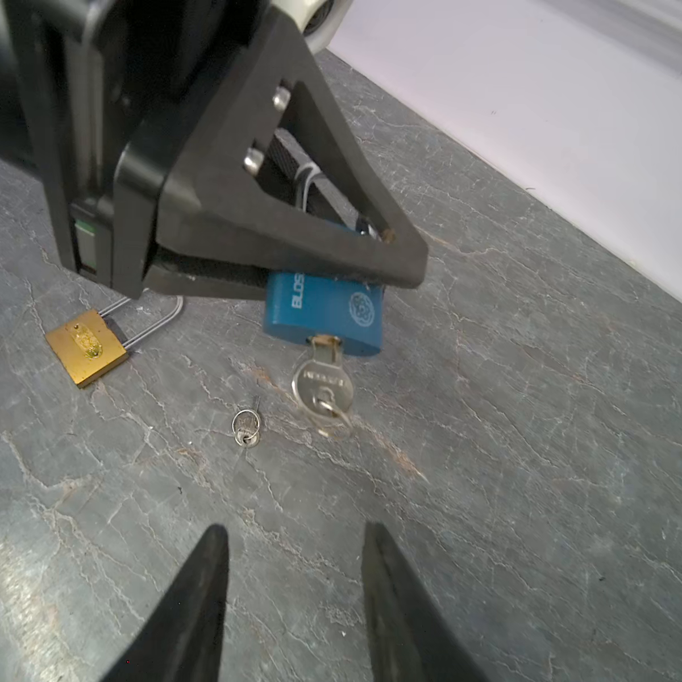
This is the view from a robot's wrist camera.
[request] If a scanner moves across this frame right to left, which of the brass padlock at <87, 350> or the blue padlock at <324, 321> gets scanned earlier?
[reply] the blue padlock
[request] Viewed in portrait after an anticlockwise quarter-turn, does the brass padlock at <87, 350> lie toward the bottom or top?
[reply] bottom
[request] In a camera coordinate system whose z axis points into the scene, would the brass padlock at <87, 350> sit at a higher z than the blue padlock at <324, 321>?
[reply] yes
